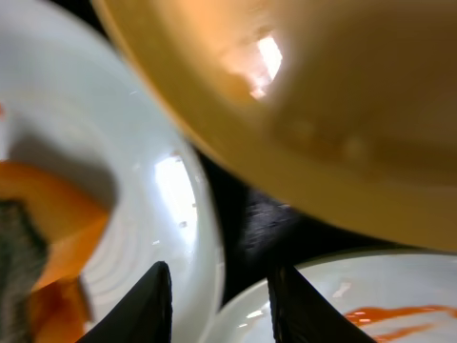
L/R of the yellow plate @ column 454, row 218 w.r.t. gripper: right
